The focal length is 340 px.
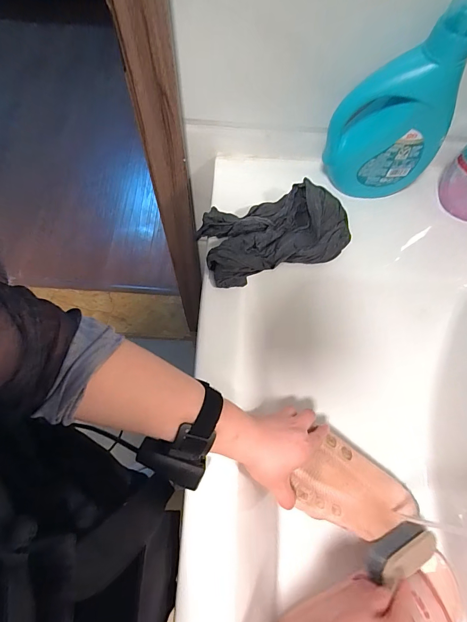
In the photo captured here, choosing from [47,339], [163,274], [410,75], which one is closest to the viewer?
[47,339]

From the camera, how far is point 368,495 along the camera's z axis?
0.460 metres

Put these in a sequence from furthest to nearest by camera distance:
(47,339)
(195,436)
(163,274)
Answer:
(163,274) > (195,436) > (47,339)

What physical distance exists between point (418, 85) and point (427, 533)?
1.805 ft

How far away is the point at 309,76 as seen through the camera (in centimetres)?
46.0

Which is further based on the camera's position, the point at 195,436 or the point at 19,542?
the point at 195,436

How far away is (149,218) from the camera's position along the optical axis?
1.527 metres

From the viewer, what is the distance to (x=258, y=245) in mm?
452

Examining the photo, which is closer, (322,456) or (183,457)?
(183,457)

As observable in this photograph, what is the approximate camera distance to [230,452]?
334mm

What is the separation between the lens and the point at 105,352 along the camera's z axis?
0.271 m

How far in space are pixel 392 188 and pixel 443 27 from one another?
200mm

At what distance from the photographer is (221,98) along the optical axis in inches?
17.92

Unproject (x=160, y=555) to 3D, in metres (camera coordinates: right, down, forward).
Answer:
(-0.069, 0.232, 0.327)

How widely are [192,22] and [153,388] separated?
35.0 cm

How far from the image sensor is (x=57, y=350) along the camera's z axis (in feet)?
0.839

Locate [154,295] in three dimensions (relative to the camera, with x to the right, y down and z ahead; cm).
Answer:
(-31.5, -6.3, 137.4)

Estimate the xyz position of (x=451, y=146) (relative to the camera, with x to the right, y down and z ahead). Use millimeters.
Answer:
(327, -247, 518)

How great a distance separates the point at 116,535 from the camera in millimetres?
246

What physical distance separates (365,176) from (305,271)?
0.157m

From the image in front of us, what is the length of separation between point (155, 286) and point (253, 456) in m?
1.157

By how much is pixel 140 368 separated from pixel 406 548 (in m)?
0.405
